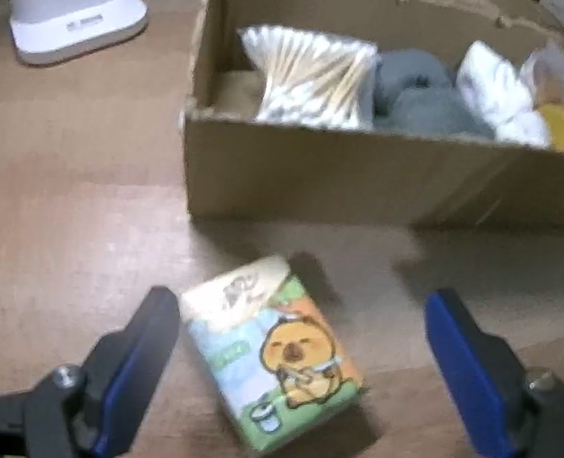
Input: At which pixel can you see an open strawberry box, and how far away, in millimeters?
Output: Open strawberry box not found
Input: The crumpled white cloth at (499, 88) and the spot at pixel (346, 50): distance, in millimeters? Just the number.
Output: 84
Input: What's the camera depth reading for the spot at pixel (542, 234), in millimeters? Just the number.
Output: 209
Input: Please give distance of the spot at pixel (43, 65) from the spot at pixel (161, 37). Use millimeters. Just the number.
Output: 87
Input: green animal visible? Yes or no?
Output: No
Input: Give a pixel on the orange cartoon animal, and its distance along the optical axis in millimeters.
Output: (275, 357), 134mm
